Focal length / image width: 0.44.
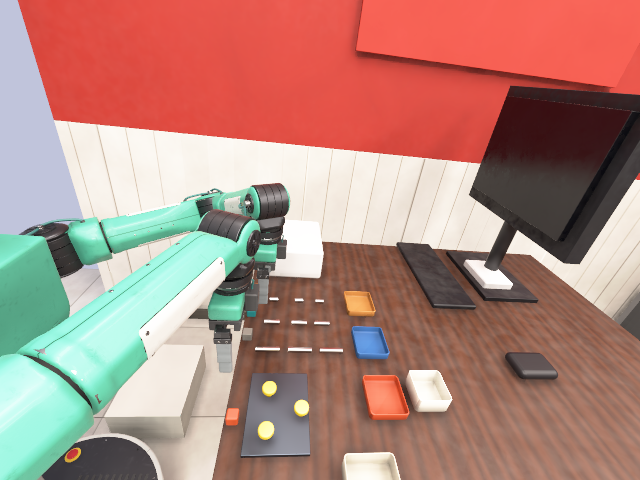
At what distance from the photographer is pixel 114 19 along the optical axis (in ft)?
4.112

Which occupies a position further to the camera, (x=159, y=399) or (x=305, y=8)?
(x=159, y=399)

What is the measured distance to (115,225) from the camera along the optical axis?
0.757 metres

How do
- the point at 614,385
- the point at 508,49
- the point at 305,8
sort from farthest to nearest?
the point at 508,49 > the point at 305,8 > the point at 614,385

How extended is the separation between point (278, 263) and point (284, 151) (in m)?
0.699

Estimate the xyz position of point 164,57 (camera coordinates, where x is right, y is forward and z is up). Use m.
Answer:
(-0.698, 1.332, 0.819)

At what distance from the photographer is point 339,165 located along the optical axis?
1633 millimetres

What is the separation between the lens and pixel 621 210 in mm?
1913

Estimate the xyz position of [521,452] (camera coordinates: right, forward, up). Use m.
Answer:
(0.482, 0.710, -0.509)

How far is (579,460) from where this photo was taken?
0.710 meters

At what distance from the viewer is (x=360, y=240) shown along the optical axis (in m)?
1.882

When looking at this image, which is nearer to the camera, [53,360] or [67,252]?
[53,360]

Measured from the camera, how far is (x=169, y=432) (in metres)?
1.393

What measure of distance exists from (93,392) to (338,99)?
151.0cm

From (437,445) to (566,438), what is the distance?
13.85 inches

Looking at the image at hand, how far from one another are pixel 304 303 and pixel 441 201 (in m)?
1.157

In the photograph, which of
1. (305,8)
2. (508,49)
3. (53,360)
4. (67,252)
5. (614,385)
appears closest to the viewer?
(53,360)

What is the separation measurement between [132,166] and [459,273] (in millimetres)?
1729

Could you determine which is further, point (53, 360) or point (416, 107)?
point (416, 107)

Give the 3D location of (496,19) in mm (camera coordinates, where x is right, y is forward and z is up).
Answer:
(788, 1325, 985)

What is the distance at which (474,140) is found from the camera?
5.311 ft

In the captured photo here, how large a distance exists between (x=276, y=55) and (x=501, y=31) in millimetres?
1030

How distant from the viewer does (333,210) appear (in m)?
1.765
